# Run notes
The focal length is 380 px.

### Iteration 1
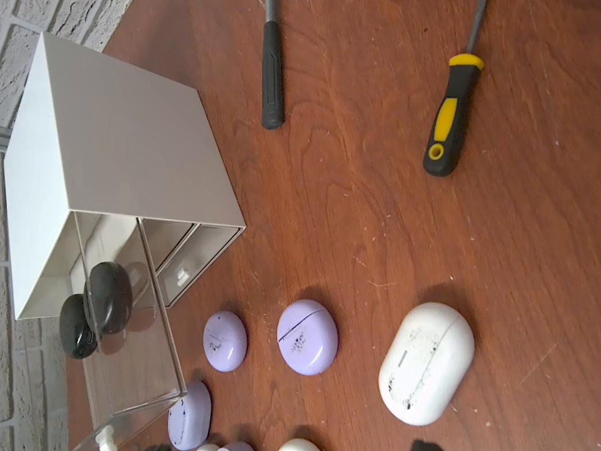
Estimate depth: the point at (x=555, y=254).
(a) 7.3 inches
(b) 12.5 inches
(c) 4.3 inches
(a)
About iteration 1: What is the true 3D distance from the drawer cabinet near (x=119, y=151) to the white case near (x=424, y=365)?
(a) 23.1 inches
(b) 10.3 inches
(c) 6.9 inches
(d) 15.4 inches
(b)
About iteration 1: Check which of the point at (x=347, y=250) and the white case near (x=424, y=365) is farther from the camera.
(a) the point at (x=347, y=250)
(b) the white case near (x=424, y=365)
(a)

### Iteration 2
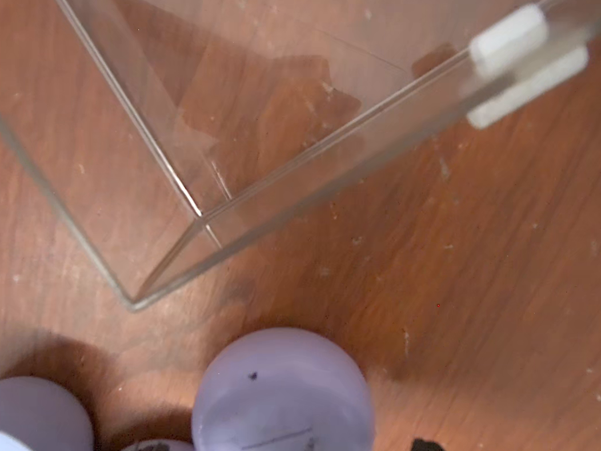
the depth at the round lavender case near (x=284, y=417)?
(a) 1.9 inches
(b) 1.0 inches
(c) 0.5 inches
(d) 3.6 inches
(d)
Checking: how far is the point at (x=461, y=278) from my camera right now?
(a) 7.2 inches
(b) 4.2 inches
(b)

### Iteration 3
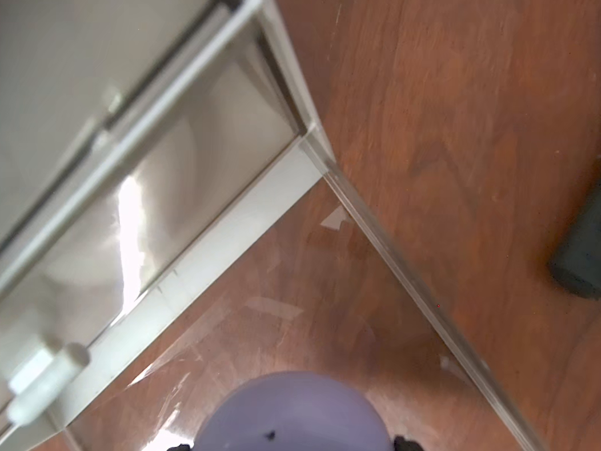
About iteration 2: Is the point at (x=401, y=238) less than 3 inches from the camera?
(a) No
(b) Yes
(a)
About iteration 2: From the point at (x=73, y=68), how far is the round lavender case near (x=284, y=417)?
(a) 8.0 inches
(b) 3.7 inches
(b)
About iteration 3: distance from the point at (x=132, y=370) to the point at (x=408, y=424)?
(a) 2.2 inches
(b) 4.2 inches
(b)
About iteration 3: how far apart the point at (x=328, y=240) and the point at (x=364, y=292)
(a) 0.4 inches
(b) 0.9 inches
(b)
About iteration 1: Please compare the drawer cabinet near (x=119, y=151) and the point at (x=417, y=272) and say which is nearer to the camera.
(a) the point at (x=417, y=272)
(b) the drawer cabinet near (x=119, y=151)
(a)
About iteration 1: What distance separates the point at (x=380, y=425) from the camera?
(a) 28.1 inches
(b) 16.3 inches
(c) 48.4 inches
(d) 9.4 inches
(d)
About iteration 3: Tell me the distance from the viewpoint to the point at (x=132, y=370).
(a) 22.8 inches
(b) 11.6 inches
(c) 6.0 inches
(c)
